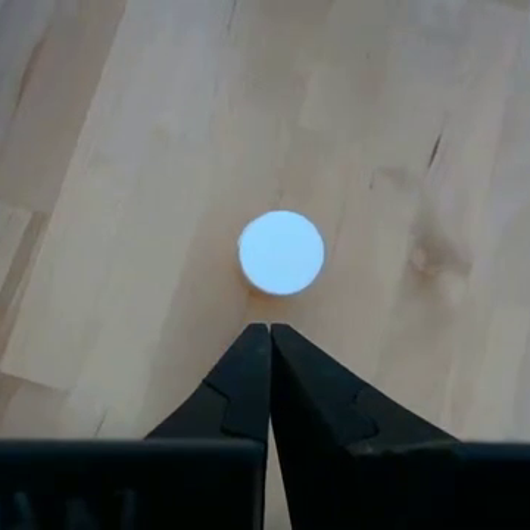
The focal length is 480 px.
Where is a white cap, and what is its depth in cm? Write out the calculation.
Position in the image: (280, 240)
Opposite edges: (239, 253), (324, 253)
Size in pixels = 324 − 239 = 85 px
Physical size ≈ 4.5 cm
Distance = focal length × physical size ÷ size in pixels = 480 × 4.5 ÷ 85 = 25.4 cm
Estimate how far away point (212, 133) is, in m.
0.33
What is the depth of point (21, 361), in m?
0.30
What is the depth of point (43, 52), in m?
0.33
